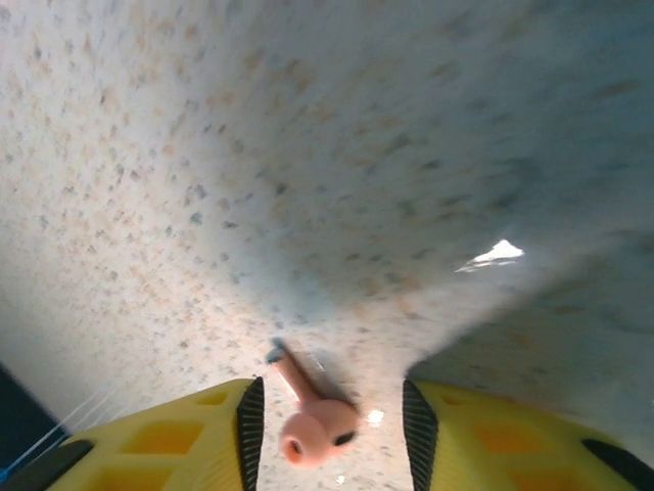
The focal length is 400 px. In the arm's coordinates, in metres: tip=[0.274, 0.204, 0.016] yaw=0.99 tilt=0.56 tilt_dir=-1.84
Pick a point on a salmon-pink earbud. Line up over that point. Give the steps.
Salmon-pink earbud: at (315, 425)
Going straight down, the gripper lands at: (353, 369)
Offset right in the image ≈ -0.004 m
Offset up in the image ≈ -0.011 m
Image right, in the arm's axes = (cos(yaw), sin(yaw)) = (cos(0.99), sin(0.99)) = (0.549, 0.836)
Image up, in the arm's axes = (-sin(yaw), cos(yaw)) = (-0.836, 0.549)
Move = offset right · image right + offset up · image up = -0.004 · (0.549, 0.836) + (-0.011) · (-0.836, 0.549) = (0.007, -0.009) m
Goal = tip + move = (0.274, 0.204) + (0.007, -0.009) = (0.281, 0.195) m
Distance to move = √(0.007² + (-0.009)²) = 0.011 m
Lined up before the move (within 0.02 m)? 0.011 < 0.02, so yes
